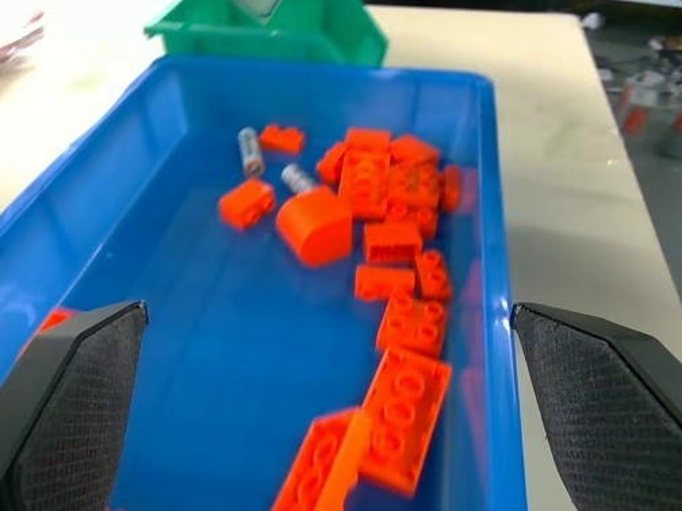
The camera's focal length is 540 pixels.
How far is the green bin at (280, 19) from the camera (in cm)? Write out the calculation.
True span ≈ 17.2 cm
Endpoints: (166, 12), (377, 25)
Span in the image = √((377 − 166)² + (25 − 12)²) = 211 px
Distance = focal length × true span ÷ span in the image = 540 × 17.2 ÷ 211 = 44.0 cm
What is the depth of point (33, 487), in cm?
5.9
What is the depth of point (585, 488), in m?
0.08
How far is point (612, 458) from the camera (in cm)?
7.0
